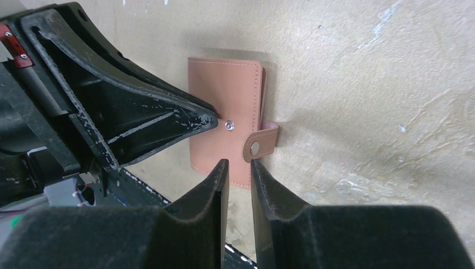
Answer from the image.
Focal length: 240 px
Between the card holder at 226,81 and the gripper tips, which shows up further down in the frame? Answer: The gripper tips.
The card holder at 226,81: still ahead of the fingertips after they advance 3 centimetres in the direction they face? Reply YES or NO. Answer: YES.
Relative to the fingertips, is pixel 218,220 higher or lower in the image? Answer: Lower.
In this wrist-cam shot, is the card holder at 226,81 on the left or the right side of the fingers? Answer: Left.
